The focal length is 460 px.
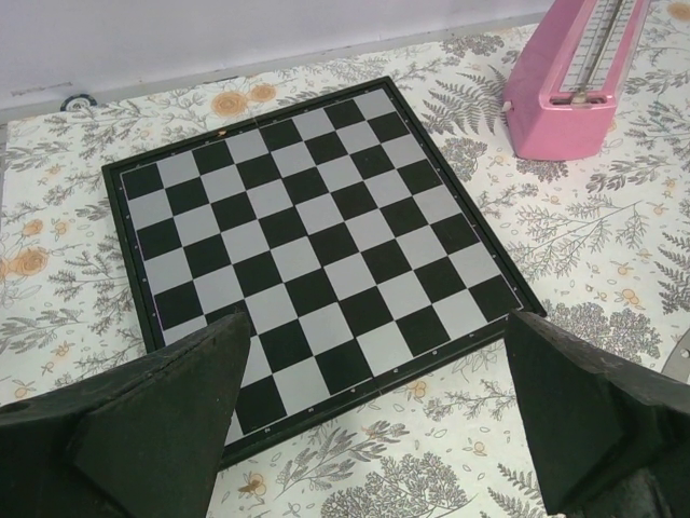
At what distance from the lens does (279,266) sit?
1.367ft

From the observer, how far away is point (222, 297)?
1.330 ft

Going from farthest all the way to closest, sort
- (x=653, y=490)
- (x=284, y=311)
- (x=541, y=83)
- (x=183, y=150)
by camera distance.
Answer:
(x=183, y=150) → (x=541, y=83) → (x=284, y=311) → (x=653, y=490)

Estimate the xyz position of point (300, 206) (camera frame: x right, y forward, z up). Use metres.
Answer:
(-0.041, 0.445, 0.049)

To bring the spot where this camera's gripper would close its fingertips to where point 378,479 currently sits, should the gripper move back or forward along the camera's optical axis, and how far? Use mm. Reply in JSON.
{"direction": "forward", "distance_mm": 203}

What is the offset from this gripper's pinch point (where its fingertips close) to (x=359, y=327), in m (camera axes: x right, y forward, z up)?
(0.003, 0.238, -0.037)

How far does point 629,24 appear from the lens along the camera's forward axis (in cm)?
37.8

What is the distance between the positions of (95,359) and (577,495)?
1.344 feet

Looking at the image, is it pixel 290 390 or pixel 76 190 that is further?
pixel 76 190

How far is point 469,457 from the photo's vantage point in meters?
0.355

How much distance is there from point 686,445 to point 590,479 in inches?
1.28

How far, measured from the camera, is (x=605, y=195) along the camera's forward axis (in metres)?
0.462

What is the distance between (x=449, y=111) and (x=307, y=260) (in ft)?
0.823

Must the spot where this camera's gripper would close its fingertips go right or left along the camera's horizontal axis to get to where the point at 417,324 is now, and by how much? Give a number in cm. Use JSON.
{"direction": "right", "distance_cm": 5.2}

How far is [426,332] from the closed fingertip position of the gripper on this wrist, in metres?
0.245

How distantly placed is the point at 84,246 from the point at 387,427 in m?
0.330

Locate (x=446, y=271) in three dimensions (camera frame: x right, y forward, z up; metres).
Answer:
(0.091, 0.408, -0.011)

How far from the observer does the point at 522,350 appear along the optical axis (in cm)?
12.8

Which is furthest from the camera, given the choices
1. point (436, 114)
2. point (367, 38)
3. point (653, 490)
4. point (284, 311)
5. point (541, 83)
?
point (367, 38)

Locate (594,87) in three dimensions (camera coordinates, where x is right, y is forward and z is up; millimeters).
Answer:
(241, 429, 165)

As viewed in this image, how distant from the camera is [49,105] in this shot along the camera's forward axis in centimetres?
56.5

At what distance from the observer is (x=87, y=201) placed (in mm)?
484

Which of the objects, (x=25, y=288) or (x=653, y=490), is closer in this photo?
(x=653, y=490)

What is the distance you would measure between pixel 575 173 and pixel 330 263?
282 mm

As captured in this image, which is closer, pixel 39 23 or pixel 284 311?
pixel 284 311

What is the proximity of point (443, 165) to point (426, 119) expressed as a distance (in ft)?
0.282

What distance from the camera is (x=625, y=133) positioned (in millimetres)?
499
